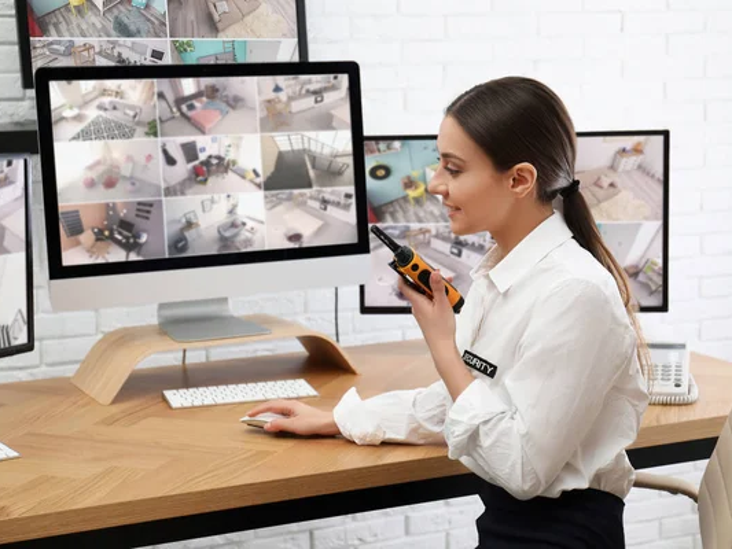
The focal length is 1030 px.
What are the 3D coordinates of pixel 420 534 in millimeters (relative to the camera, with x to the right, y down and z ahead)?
(147, 695, 2740)

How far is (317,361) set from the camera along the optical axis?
210cm

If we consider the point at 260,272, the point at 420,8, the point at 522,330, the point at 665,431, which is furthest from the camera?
the point at 420,8

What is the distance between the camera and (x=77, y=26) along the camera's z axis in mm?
2188

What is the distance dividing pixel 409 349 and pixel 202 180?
0.61 metres

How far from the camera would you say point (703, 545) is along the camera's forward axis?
1.42 m

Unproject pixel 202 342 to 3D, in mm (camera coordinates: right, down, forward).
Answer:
(-296, 123, 1862)

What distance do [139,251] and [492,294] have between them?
0.72m

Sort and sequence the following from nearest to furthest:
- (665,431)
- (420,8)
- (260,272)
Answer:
1. (665,431)
2. (260,272)
3. (420,8)

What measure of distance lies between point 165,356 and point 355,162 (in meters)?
0.73

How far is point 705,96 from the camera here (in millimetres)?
2878

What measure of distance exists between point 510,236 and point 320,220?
0.60 meters

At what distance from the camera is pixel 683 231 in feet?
9.55

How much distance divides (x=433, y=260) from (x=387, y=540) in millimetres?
927

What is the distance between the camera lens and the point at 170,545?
2.54 metres

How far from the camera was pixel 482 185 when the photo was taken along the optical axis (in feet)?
4.77

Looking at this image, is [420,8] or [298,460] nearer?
[298,460]

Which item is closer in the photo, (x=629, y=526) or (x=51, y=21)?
(x=51, y=21)

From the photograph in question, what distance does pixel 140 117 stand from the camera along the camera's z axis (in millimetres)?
1880

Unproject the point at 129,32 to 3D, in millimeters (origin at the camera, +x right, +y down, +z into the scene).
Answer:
(-513, -526, 2231)

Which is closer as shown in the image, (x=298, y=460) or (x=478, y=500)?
(x=298, y=460)

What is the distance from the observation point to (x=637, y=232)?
2130 millimetres

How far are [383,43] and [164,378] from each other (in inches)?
40.7
